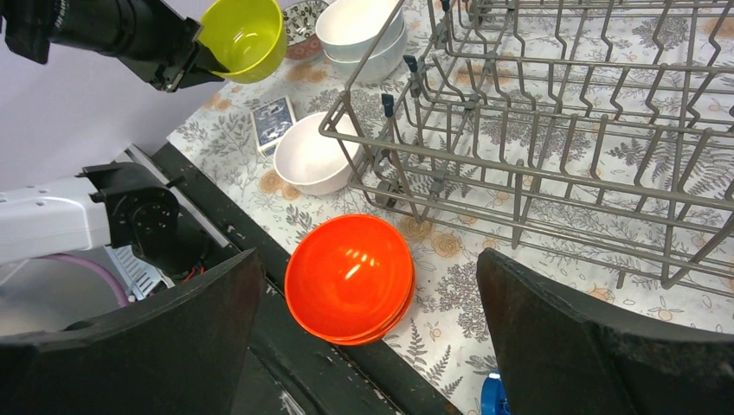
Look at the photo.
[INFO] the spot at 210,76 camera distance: 42 cm
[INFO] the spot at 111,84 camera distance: 59 cm
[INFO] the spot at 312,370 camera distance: 36 cm
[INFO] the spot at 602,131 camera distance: 31 cm
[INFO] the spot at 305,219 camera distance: 46 cm
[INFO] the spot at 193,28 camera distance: 36 cm
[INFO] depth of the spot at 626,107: 41 cm
